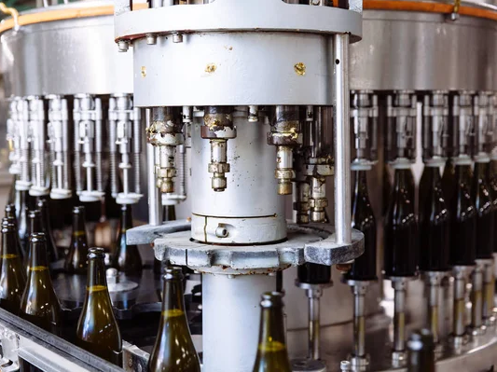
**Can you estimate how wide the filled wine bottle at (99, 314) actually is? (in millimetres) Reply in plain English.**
The filled wine bottle at (99, 314) is roughly 73 millimetres across.

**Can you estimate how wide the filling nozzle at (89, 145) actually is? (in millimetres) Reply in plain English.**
The filling nozzle at (89, 145) is roughly 67 millimetres across.

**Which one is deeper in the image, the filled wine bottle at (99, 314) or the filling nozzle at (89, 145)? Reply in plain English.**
Of the filling nozzle at (89, 145) and the filled wine bottle at (99, 314), the more distant from the viewpoint is the filling nozzle.

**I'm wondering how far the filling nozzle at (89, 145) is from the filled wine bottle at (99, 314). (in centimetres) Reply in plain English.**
The straight-line distance between the filled wine bottle at (99, 314) and the filling nozzle at (89, 145) is 55.2 centimetres.

